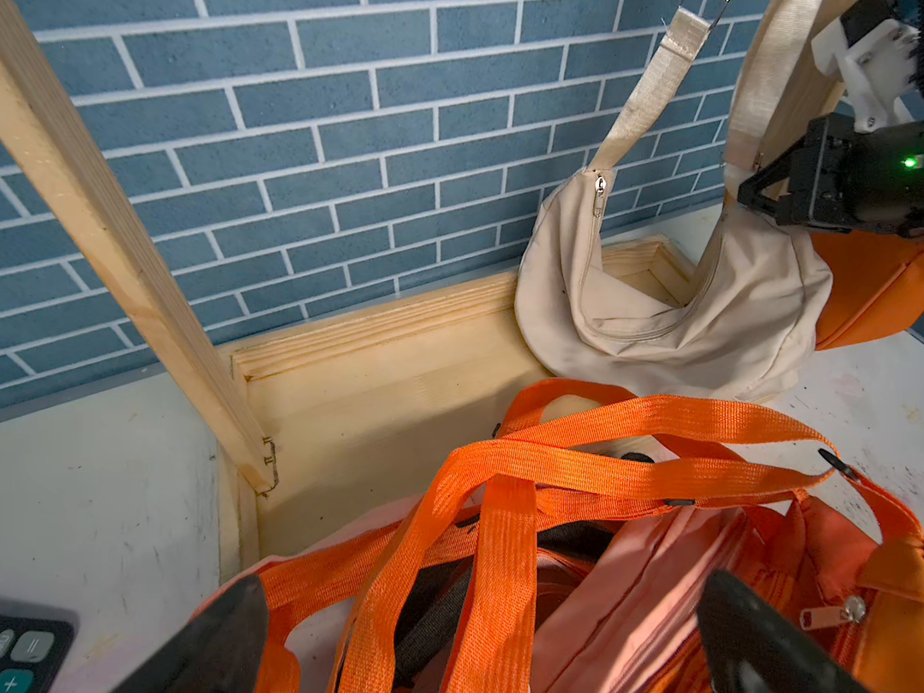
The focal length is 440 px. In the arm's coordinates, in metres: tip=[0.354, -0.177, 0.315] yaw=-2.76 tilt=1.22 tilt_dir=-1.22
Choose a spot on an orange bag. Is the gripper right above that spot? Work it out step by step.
Orange bag: at (881, 281)
Where the gripper would land: (459, 678)
Offset right in the image ≈ 0.318 m
Offset up in the image ≈ 0.228 m
Image right, in the arm's axes = (cos(yaw), sin(yaw)) = (cos(-2.76), sin(-2.76)) = (-0.928, -0.372)
Image up, in the arm's axes = (-sin(yaw), cos(yaw)) = (0.372, -0.928)
Move = offset right × image right + offset up × image up = 0.318 × (-0.928, -0.372) + 0.228 × (0.372, -0.928) = (-0.210, -0.330) m
Target = tip + move = (0.354, -0.177) + (-0.210, -0.330) = (0.144, -0.507) m
Distance to move = √((-0.210)² + (-0.330)²) = 0.391 m
Lined up (within 0.02 m)? 0.391 ≥ 0.02, so no
